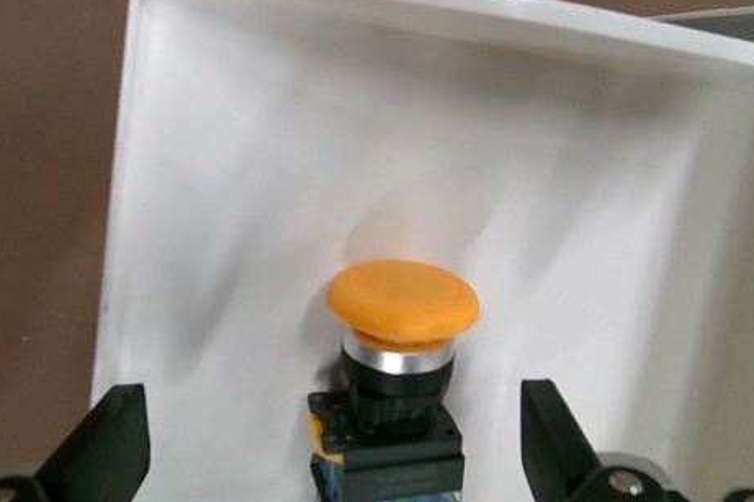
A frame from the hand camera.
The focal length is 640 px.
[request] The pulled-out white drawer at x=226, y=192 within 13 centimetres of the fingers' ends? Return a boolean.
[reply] true
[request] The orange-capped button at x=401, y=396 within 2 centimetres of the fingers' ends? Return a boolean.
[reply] false
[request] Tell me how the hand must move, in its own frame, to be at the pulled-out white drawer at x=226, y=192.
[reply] left: 3.0 centimetres / up: 5.0 centimetres / forward: 1.7 centimetres
